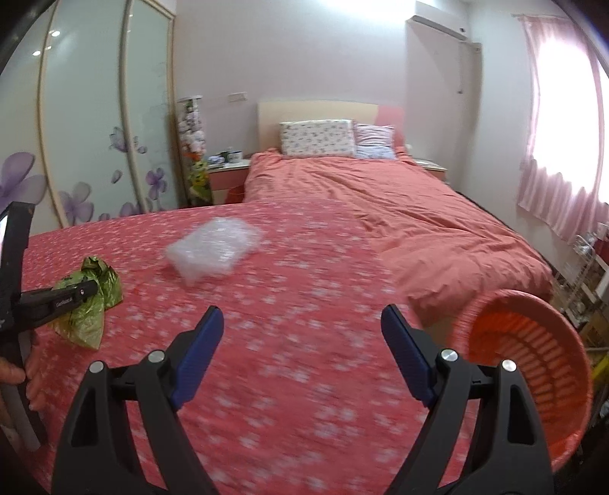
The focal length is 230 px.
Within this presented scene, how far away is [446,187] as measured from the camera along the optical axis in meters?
1.451

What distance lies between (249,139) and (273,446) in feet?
7.981

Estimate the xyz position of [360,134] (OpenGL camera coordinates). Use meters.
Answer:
(0.556, 1.121, -2.038)

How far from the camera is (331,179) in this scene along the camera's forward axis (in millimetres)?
1504

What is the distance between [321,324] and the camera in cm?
21.5

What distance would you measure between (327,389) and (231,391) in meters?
0.077

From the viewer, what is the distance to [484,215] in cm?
108.1

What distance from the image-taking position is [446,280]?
0.612 metres

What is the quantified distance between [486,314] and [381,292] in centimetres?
17.8

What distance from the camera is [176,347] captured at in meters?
0.075

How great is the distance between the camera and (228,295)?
0.247 meters

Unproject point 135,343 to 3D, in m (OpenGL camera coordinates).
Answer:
(-0.172, -0.096, -0.180)

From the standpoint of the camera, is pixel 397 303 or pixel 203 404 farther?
pixel 397 303

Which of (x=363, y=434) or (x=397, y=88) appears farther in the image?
(x=397, y=88)

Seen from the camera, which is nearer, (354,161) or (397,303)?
(397,303)

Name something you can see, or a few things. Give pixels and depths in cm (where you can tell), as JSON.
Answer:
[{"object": "bubble-wrap packet", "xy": [215, 255], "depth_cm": 26.9}, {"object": "red quilt", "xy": [381, 198], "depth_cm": 121.0}, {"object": "orange slatted basket", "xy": [533, 343]}, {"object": "green bag", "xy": [86, 308]}]

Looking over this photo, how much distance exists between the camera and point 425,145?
231.4cm

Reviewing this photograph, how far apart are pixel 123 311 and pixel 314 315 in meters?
0.227
